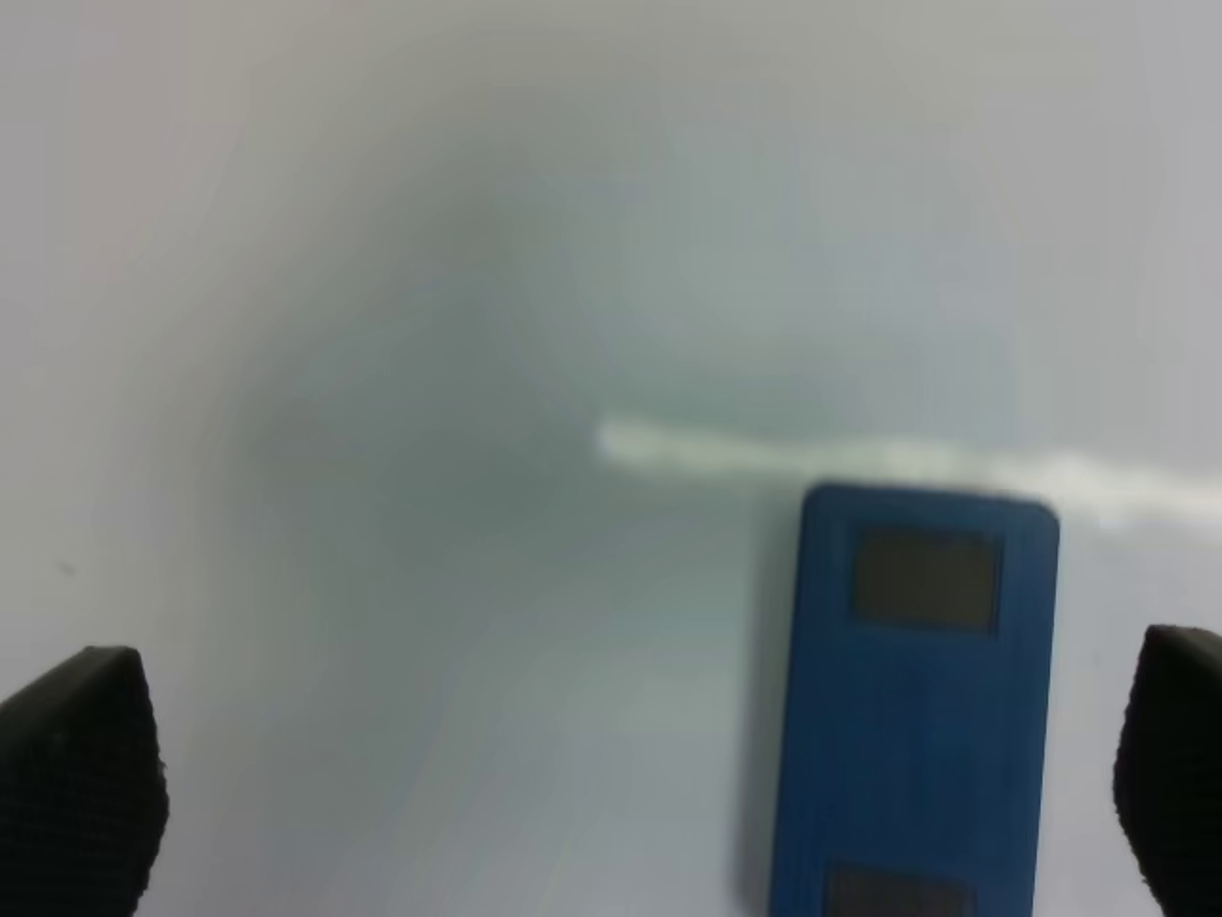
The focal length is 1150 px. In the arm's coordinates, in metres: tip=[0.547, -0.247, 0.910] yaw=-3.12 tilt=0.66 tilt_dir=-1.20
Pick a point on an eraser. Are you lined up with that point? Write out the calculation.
Eraser: at (915, 709)
Going straight down, the gripper lands at: (792, 740)
Offset right in the picture ≈ 0.026 m
Offset up in the picture ≈ 0.006 m
Picture right, in the arm's axes = (cos(yaw), sin(yaw)) = (cos(-3.12), sin(-3.12)) = (-1.000, -0.022)
Picture up, in the arm's axes = (-sin(yaw), cos(yaw)) = (0.022, -1.000)
Move = offset right × picture right + offset up × picture up = 0.026 × (-1.000, -0.022) + 0.006 × (0.022, -1.000) = (-0.026, -0.007) m
Target = tip + move = (0.547, -0.247) + (-0.026, -0.007) = (0.521, -0.254) m
Length of the move = √((-0.026)² + (-0.007)²) = 0.027 m
Lined up (within 0.02 m)? 0.027 ≥ 0.02, so no
